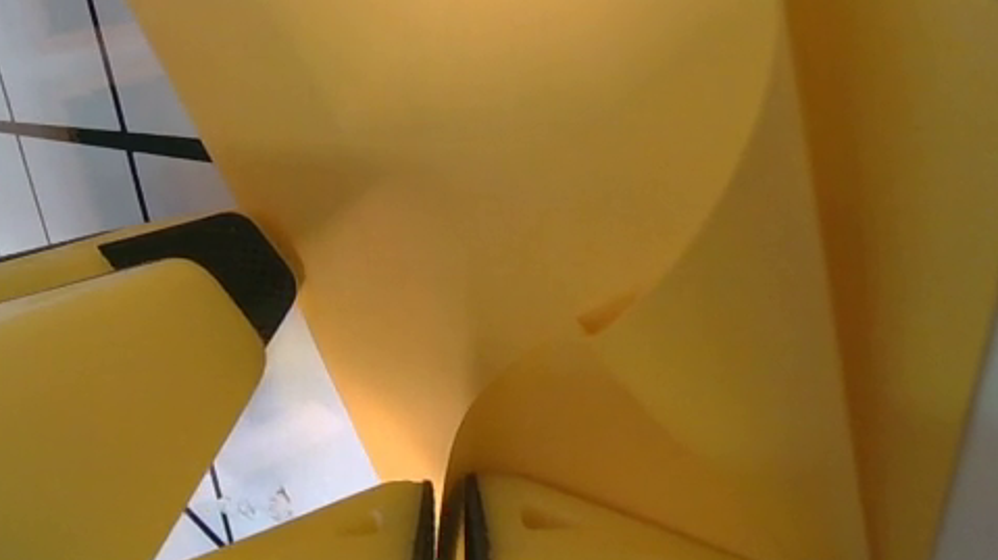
Tell me how to nudge the arm so it's aiming right at the sheet seen at (459,21). Measure in cm. Roughly is fine. 0 centimetres right / 5 centimetres up
Question for the scene: gripper goes 2 centimetres ahead in its facing direction — is the sheet seen at (459,21) still beyond it? Reply YES or NO. NO
